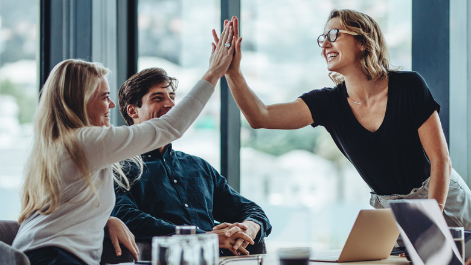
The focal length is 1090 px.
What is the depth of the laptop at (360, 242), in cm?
325.7
